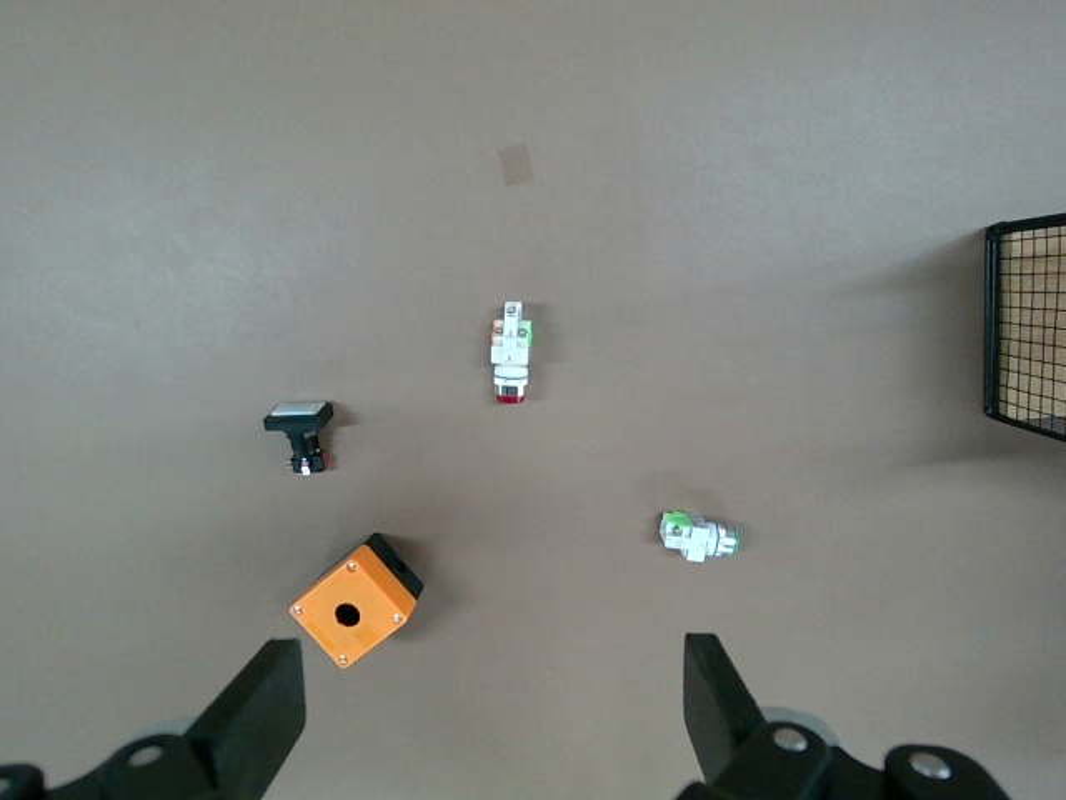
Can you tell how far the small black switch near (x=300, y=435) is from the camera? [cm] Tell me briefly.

Looking through the camera, the small black switch near (x=300, y=435) is about 55.5cm away.

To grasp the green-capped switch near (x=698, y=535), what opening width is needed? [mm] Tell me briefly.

The span of the green-capped switch near (x=698, y=535) from edge to edge is 38mm.

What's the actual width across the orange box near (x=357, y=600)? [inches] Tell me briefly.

The orange box near (x=357, y=600) is approximately 3.8in in width.

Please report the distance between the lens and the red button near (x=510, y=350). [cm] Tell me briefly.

The red button near (x=510, y=350) has a depth from the camera of 52.1cm.

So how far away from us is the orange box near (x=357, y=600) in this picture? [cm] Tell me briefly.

The camera sees the orange box near (x=357, y=600) at a depth of 54.1cm.

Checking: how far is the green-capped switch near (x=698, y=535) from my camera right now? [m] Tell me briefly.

The depth of the green-capped switch near (x=698, y=535) is 0.538m.

